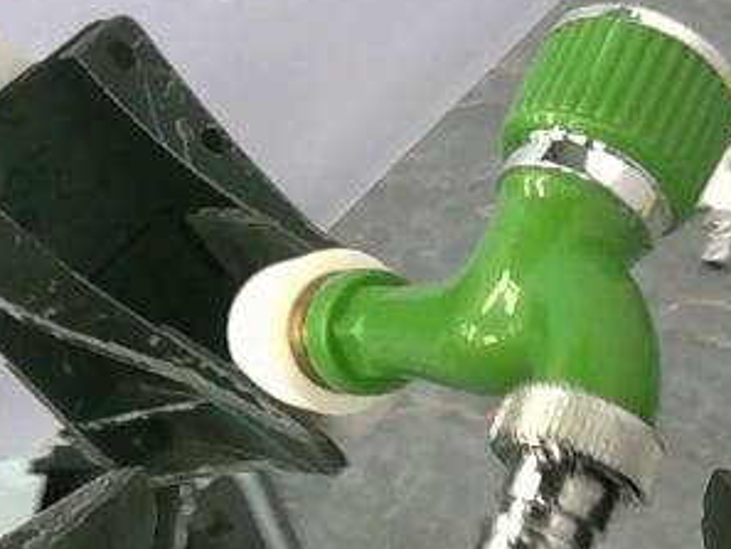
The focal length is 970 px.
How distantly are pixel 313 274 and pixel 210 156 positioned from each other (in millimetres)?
65

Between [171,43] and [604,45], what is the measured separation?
0.613 meters

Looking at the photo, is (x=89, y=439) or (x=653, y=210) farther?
(x=89, y=439)

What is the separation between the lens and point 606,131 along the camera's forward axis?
157 millimetres

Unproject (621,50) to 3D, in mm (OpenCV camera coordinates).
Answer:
(43, -37, 161)

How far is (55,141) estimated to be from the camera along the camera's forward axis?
266mm

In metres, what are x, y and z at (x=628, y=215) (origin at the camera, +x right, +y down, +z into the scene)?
(0.043, -0.010, 0.157)

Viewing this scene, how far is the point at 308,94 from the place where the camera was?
30.99 inches

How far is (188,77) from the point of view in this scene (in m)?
0.749

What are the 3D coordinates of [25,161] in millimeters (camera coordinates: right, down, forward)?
(-88, -29, 262)

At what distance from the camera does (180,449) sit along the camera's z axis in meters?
0.268

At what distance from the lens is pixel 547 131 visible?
6.41 inches

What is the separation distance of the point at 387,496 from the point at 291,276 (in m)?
0.366

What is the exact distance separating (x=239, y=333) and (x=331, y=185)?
605 mm

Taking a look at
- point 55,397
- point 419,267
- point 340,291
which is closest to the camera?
point 340,291

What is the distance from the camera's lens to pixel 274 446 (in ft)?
0.780

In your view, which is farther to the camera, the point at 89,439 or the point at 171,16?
the point at 171,16

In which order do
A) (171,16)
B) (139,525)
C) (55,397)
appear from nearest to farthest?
(139,525) < (55,397) < (171,16)

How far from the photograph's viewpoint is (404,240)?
69.4 cm

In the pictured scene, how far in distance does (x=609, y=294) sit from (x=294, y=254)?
0.437ft

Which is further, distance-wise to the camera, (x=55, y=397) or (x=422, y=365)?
(x=55, y=397)

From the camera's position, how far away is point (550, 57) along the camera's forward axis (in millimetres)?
172

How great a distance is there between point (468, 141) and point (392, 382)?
528mm
